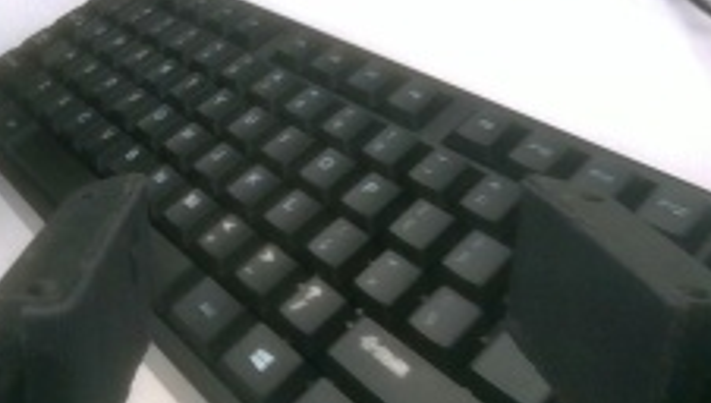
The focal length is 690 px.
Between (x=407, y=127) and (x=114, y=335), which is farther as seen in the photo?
(x=407, y=127)

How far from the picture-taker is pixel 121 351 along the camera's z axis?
81mm

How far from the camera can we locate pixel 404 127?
230 millimetres

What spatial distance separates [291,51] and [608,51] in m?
0.119

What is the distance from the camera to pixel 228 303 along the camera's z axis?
187 millimetres

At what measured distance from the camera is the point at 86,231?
0.079 metres

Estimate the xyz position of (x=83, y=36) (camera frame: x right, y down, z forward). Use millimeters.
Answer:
(-125, -76, 300)

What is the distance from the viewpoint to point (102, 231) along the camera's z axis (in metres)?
0.079

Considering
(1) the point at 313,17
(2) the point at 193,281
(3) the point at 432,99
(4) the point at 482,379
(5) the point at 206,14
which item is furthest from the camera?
(1) the point at 313,17

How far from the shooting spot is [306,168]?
216 mm

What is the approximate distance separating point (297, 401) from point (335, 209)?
0.063 metres

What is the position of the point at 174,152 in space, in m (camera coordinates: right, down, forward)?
(-0.063, -0.017, 0.233)

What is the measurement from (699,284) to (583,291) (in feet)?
0.047

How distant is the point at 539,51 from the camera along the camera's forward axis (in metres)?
0.274

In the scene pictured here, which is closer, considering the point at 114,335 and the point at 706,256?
the point at 114,335

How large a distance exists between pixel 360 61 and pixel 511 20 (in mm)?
78

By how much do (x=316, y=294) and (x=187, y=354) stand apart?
1.53 inches

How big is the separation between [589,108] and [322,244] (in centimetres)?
11.4

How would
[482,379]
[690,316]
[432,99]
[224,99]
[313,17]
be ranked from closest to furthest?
[690,316], [482,379], [432,99], [224,99], [313,17]

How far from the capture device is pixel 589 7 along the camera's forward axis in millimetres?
289

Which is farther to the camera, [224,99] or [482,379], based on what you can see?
[224,99]

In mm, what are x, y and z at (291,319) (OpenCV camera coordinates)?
(-17, 31, 180)

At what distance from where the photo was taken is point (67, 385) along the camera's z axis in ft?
0.215
